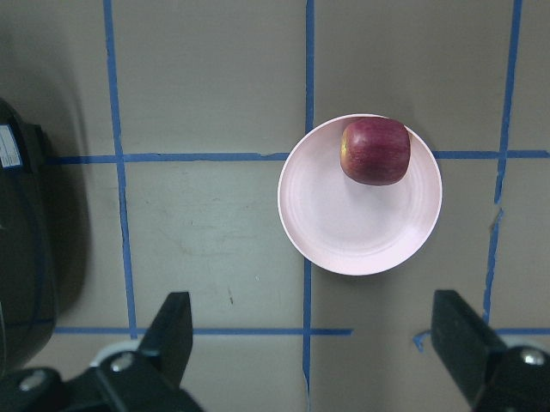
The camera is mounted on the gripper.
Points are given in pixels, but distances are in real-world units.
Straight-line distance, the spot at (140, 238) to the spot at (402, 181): 0.346 m.
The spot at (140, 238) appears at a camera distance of 0.530 m.
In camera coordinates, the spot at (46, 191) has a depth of 0.520 m.
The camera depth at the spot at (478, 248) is 0.523 m.
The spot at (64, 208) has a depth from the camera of 0.523 m.
